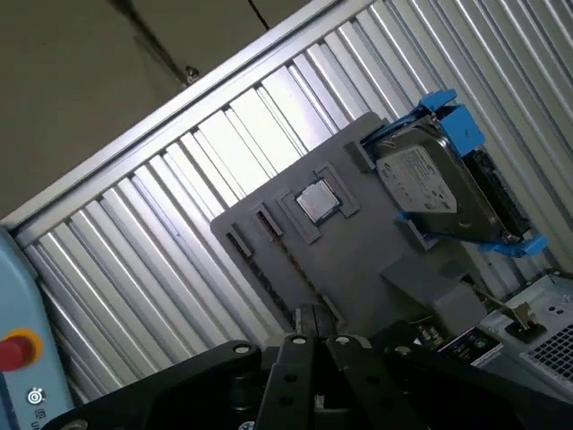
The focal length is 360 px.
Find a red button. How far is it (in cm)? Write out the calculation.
Location: (16, 348)
Endpoints: (17, 336), (17, 369)
Size in pixels = 369 - 336 = 33 px
Actual size: about 2.9 cm
Depth = focal length * actual size / size in pixels = 360 * 2.9 / 33 = 31.6 cm
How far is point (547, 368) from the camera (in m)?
0.28
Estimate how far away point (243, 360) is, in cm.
10.9
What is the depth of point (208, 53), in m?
1.06
